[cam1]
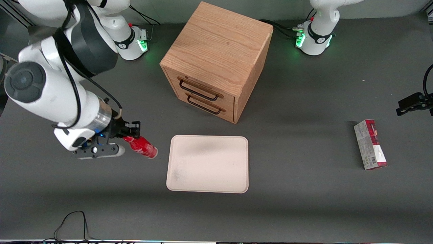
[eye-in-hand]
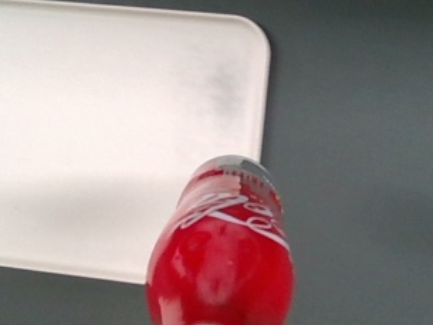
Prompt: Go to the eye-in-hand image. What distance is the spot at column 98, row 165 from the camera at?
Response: around 54.8 cm

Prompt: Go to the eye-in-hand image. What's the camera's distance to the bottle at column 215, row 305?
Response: around 15.0 cm

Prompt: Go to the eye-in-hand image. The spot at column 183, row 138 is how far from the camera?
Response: around 53.5 cm

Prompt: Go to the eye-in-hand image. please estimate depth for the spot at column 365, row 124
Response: around 51.1 cm

